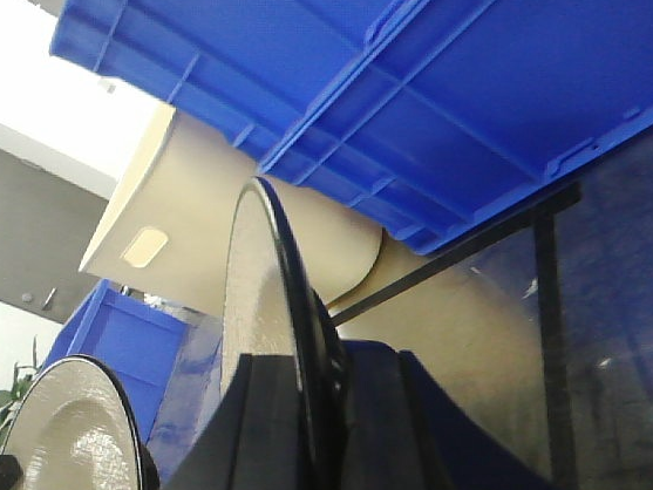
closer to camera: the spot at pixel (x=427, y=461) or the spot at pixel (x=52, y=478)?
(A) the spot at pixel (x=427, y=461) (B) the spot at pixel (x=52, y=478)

(A) the spot at pixel (x=427, y=461)

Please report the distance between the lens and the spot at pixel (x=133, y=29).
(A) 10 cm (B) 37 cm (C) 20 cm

(B) 37 cm

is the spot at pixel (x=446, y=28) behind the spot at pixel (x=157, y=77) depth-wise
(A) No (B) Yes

(A) No

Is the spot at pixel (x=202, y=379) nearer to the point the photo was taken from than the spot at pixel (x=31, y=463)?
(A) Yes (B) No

(B) No

